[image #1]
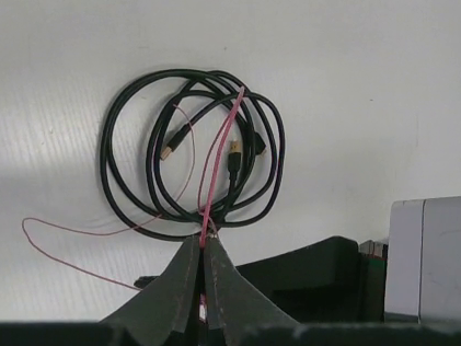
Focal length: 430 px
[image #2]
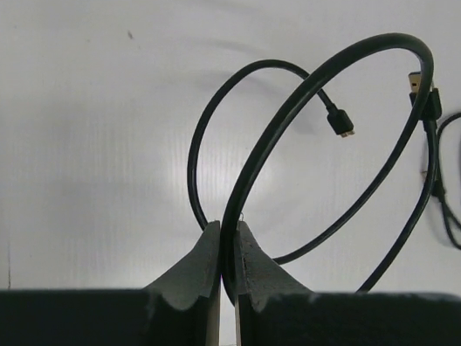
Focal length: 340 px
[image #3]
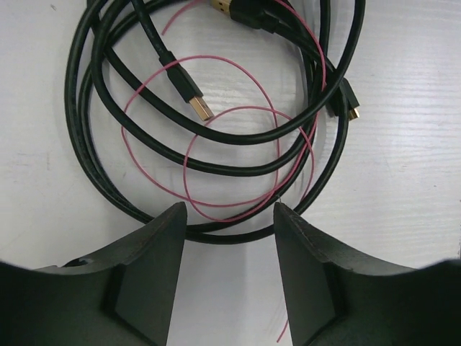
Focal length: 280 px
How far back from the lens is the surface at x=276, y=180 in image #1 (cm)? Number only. 45.7
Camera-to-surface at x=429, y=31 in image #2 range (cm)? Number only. 36.5
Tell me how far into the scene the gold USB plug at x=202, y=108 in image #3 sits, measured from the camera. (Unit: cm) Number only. 14.1
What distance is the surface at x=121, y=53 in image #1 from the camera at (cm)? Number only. 37.2
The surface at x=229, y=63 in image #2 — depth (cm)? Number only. 30.9
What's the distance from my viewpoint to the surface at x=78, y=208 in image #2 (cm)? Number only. 27.8
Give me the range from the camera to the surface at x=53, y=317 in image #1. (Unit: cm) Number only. 35.2
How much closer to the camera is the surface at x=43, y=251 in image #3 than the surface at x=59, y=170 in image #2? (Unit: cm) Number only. 10.5
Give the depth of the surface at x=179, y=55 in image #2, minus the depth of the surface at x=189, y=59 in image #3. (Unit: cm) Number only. 13.3
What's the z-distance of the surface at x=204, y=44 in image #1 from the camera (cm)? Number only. 41.2
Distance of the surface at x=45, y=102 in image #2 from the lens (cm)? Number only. 26.9
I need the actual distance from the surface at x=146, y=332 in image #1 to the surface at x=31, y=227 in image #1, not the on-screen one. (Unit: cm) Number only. 31.3
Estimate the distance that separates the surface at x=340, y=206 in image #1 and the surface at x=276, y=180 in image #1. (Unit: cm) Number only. 10.9
